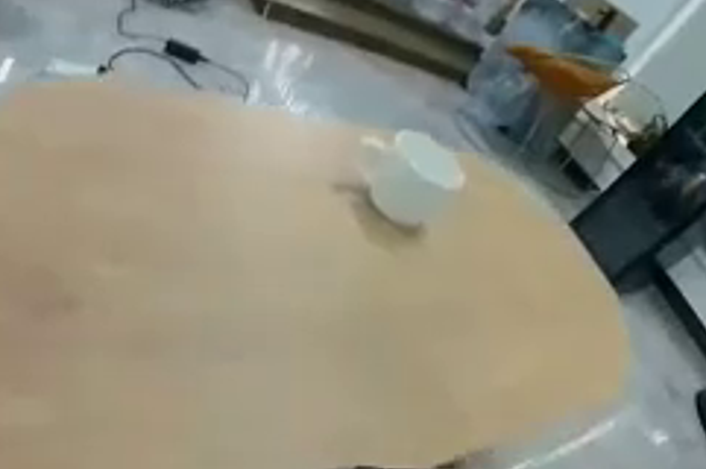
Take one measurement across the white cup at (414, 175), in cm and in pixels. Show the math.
Physical size ~ 12.3 cm
Endpoints: (414, 130), (414, 227)
Size in pixels = 227 - 130 = 97 px
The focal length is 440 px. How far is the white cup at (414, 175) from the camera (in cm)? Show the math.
Depth = focal length * physical size / size in pixels = 440 * 12.3 / 97 = 55.8 cm
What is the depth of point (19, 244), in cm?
29.4
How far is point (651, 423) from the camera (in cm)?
145.7
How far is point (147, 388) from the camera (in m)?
0.29
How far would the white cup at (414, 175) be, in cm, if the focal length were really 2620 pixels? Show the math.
Depth = focal length * physical size / size in pixels = 2620 * 12.3 / 97 = 332.2 cm
